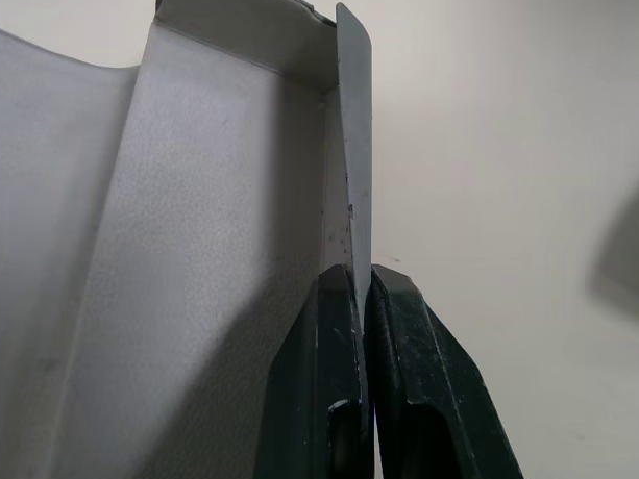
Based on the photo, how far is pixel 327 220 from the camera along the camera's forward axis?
0.362 feet

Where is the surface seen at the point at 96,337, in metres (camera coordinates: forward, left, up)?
(0.082, 0.045, -0.020)

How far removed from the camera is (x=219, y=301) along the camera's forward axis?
0.096 metres

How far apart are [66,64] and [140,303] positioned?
0.257ft

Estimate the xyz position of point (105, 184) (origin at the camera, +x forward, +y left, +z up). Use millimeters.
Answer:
(102, 54, 14)

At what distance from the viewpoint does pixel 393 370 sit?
63mm

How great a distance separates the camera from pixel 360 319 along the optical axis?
0.074 metres

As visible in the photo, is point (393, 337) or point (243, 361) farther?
point (243, 361)

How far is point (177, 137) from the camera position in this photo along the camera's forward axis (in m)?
0.109

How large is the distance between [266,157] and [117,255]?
0.049 m

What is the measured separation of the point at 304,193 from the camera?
0.386 ft

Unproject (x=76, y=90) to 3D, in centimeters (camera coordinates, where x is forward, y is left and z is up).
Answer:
(11.1, 6.7, 4.1)

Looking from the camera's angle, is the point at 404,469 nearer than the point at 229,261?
Yes

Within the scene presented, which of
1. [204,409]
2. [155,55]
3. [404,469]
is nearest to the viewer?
[404,469]

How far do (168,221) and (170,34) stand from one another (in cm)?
6.5

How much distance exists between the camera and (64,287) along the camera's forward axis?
0.289 ft

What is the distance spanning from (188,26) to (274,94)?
0.109ft

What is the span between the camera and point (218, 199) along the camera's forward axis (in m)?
0.105

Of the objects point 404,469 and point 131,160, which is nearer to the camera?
point 404,469

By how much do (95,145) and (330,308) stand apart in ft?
0.258

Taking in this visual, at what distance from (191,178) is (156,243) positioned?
2.0cm

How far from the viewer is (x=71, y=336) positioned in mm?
84

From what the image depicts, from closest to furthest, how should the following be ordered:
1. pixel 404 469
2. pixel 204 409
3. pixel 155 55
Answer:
pixel 404 469, pixel 204 409, pixel 155 55
